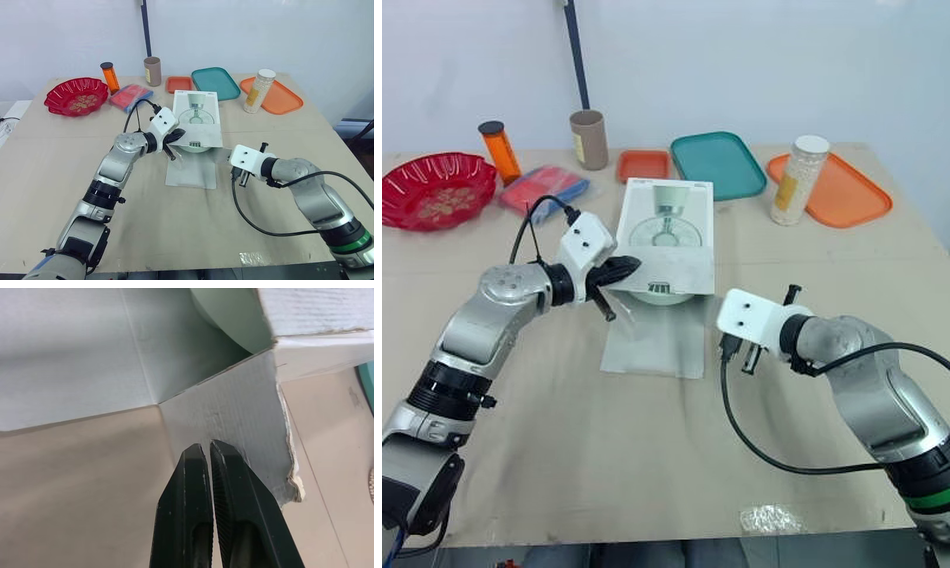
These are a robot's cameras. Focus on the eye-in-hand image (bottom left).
camera depth of the surface at (141, 330):
14.2 cm
camera depth of the surface at (343, 314):
9.7 cm
camera depth of the surface at (73, 321):
12.3 cm
camera depth of the surface at (220, 413):
10.0 cm
camera depth of the surface at (160, 456):
13.3 cm
camera depth of the surface at (241, 427):
9.1 cm
depth reading for the surface at (146, 427):
13.3 cm
the surface at (73, 321) to the surface at (141, 330) dist:
3.8 cm
